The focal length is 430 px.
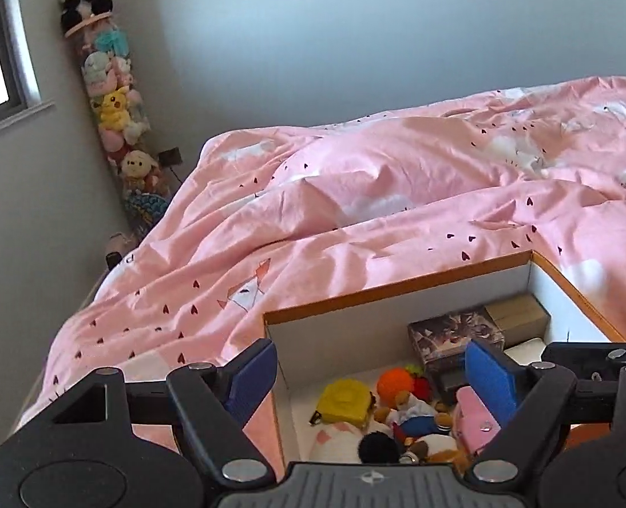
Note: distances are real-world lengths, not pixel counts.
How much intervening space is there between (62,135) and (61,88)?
0.228 metres

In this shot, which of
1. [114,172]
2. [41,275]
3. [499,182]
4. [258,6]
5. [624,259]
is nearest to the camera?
[624,259]

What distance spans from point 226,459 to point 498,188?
26.26 inches

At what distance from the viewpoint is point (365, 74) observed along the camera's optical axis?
191.5 cm

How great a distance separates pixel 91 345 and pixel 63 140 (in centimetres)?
150.7

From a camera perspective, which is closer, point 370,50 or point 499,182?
point 499,182

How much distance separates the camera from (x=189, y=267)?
65.4cm

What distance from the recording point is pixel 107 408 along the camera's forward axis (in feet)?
0.254

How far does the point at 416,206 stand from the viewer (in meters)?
0.688

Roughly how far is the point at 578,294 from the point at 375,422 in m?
0.233

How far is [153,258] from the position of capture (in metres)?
0.720

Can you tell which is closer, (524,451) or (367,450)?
(524,451)

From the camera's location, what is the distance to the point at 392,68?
1893mm

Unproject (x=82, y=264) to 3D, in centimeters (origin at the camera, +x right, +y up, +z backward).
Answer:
(-101.2, -5.1, -167.6)

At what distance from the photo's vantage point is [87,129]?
1791 millimetres

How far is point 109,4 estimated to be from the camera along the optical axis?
1623 mm

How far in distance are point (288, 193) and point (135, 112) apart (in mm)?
1519

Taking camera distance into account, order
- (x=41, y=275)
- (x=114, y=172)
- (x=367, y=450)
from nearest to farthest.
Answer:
(x=367, y=450) → (x=41, y=275) → (x=114, y=172)

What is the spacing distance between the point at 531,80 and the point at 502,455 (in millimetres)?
2307

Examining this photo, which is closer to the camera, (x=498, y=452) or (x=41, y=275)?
(x=498, y=452)

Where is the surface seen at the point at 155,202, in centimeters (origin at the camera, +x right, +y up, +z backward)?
(-79.2, 25.1, -203.4)

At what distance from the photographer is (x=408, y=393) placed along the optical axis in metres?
0.359

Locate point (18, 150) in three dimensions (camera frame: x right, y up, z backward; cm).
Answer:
(-115.6, 38.1, -132.8)
